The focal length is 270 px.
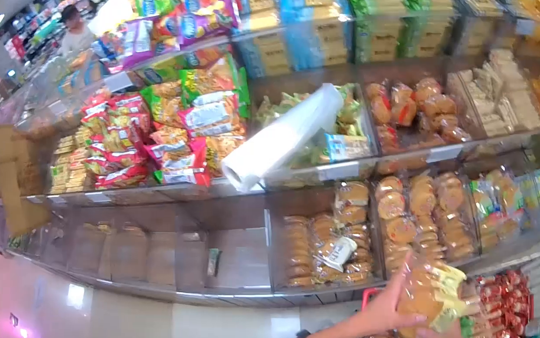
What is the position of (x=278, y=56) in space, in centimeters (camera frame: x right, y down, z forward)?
(2.1, -29.7, 66.2)

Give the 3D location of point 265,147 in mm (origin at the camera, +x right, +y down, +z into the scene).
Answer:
(-9, -46, 561)

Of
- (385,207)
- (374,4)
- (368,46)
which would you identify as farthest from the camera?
(385,207)

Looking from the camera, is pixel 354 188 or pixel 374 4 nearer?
pixel 374 4

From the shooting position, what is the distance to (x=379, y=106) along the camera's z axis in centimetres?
70.7

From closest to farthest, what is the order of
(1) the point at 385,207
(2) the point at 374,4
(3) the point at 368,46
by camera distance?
(2) the point at 374,4
(3) the point at 368,46
(1) the point at 385,207

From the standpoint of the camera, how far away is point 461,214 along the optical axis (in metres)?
0.653

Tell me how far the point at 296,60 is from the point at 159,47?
404 millimetres

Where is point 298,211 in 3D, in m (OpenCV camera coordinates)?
(0.093, 0.144, 0.882)

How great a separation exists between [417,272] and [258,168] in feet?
1.168

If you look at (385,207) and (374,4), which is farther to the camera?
(385,207)

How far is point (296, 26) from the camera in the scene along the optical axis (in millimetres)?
568

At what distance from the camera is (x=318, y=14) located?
55.0 cm

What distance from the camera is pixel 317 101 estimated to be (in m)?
0.606

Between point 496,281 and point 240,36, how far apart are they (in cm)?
107.3

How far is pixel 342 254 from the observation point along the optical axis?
729 millimetres

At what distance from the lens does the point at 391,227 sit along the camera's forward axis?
26.43 inches

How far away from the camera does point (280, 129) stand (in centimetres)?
57.7

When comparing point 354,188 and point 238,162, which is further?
point 354,188

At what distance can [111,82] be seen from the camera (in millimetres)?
701

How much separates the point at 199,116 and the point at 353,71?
456 millimetres

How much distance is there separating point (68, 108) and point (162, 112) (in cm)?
55.7

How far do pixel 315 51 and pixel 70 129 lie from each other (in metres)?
1.009
